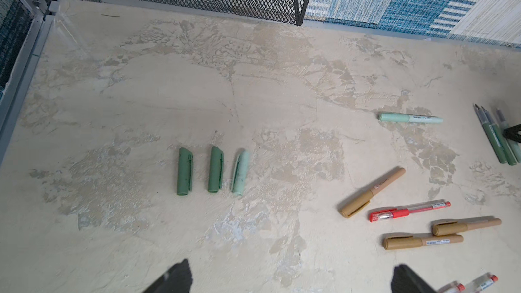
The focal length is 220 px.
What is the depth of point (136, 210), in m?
0.264
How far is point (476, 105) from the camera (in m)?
0.467
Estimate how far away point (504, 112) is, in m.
0.488
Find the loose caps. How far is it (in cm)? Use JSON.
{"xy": [215, 170], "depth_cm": 28.9}
